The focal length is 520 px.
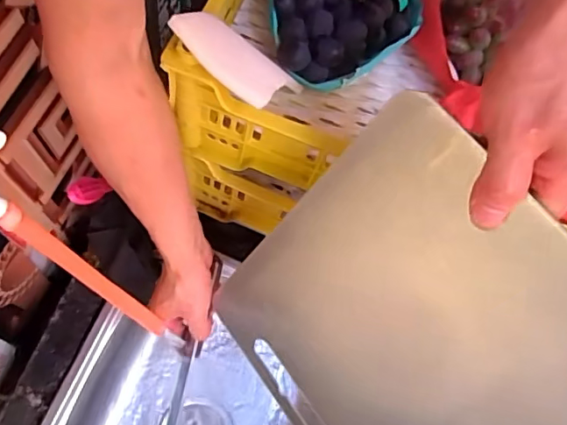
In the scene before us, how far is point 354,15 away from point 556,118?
244mm

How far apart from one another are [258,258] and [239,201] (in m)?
0.126

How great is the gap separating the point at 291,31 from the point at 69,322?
0.435 meters

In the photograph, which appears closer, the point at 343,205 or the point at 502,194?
the point at 502,194

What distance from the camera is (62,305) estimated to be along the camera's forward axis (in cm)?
62.8

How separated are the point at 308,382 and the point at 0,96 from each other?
0.410m

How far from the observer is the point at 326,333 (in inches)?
19.04

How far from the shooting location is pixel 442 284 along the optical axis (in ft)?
1.298

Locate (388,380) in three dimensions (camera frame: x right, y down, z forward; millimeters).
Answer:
(80, 137, 462)

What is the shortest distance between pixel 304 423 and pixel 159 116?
1.064 ft

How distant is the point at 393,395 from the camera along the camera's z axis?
18.09 inches

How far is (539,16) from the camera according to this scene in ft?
0.990

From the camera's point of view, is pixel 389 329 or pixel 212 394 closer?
pixel 389 329

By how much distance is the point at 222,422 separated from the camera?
752 millimetres

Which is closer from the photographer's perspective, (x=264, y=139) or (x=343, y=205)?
(x=343, y=205)

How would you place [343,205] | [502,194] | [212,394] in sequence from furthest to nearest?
[212,394], [343,205], [502,194]

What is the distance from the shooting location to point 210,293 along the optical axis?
566 millimetres

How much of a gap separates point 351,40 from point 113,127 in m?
0.227

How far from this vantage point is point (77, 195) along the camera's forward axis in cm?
50.3

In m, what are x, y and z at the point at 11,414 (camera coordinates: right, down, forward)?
(-0.318, 0.235, 0.573)

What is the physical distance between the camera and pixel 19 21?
1.514 ft

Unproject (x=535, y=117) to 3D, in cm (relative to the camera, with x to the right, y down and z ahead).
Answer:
(12.7, -5.1, 29.6)

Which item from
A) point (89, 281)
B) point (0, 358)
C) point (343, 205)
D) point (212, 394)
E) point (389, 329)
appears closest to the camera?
point (343, 205)
